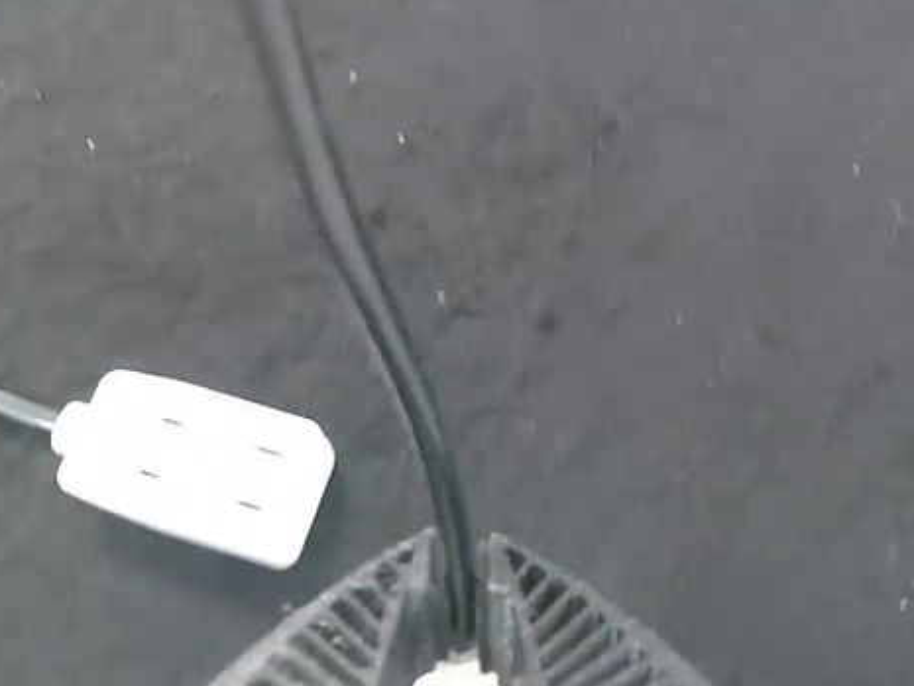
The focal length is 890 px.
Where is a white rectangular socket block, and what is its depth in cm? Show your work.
Pixel: (217, 470)
Endpoints: (58, 421), (319, 502)
Apparent span = √((319 - 58)² + (502 - 421)²) = 273 px
True span ≈ 5.6 cm
Distance from the camera = focal length · true span / apparent span = 890 · 5.6 / 273 = 18.3 cm
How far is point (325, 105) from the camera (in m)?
0.23
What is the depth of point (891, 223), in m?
0.23
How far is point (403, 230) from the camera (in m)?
0.22
